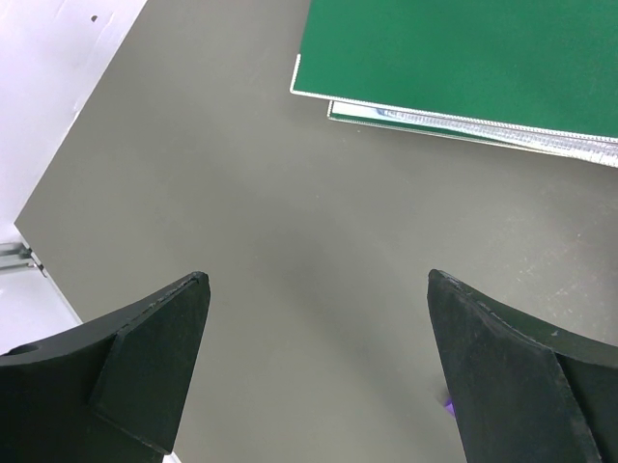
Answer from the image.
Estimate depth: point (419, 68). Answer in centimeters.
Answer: 23 cm.
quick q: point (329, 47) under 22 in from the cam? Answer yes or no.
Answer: Yes.
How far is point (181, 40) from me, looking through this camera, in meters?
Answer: 0.37 m.
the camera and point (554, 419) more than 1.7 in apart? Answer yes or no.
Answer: Yes.
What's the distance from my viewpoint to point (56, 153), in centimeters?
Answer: 45 cm.
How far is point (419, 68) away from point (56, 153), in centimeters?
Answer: 43 cm.
